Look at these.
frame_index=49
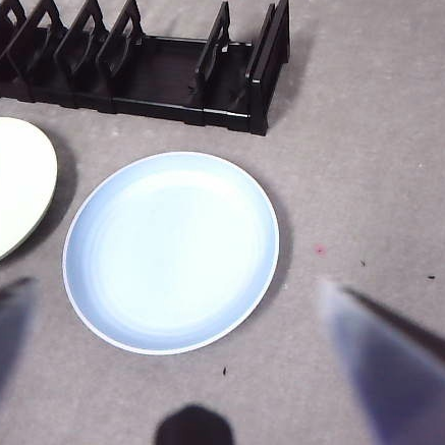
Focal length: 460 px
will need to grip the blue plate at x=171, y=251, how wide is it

203 millimetres

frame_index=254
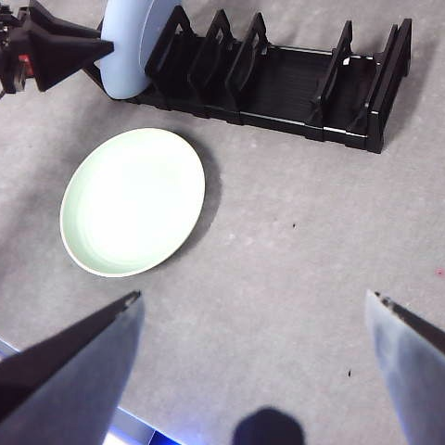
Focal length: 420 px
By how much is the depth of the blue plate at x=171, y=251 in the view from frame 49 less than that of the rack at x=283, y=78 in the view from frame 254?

99 millimetres

